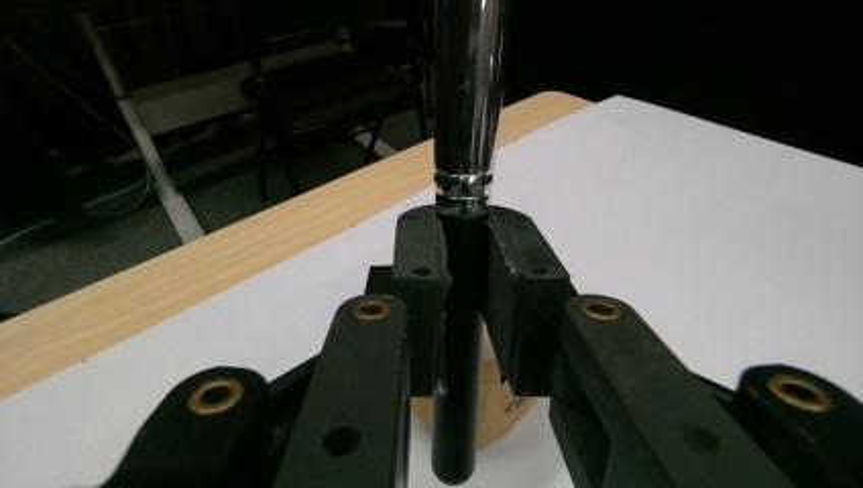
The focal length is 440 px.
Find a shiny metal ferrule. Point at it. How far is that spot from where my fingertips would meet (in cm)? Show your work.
Where the fingertips would meet: at (471, 252), depth ≈ 11.2 cm
Shiny metal ferrule: at (477, 76), depth ≈ 8.8 cm
Ahead = object depth − fingertip depth = 8.8 − 11.2 = -2.4 cm
Right of the fingertips ≈ -0.1 cm
Down from the fingertips ≈ -3.6 cm
Distance = √(ahead² + right² + down²) = √((-2.4)² + (-0.1)² + (-3.6)²) = 4.3 cm
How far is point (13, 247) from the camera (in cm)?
138.5
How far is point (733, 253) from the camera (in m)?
0.33
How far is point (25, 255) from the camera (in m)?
1.35
